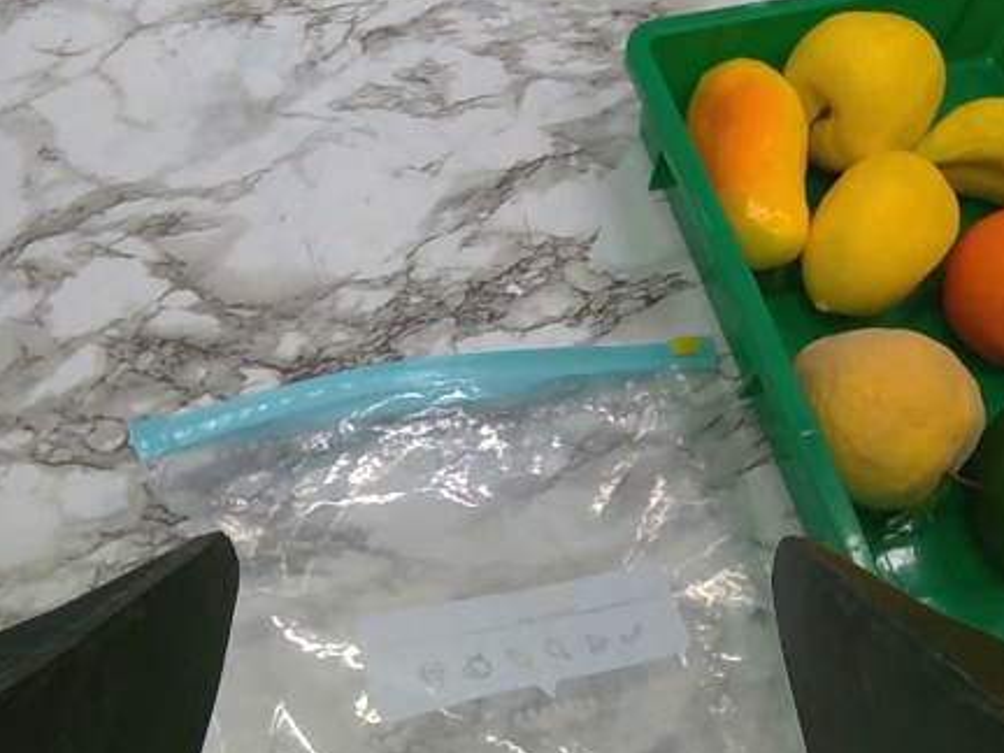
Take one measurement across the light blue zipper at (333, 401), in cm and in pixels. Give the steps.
Actual span ≈ 26.2 cm
Edges: (128, 435), (709, 340)
Span in the image = √((709 − 128)² + (435 − 340)²) = 589 px
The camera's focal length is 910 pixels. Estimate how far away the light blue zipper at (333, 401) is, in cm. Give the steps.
Depth = focal length × actual span ÷ span in the image = 910 × 26.2 ÷ 589 = 40.5 cm
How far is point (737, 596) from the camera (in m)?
0.404
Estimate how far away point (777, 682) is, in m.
0.391
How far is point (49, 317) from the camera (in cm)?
44.0
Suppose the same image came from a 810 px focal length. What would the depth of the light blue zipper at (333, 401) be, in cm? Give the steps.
Depth = focal length × actual span ÷ span in the image = 810 × 26.2 ÷ 589 = 36.0 cm
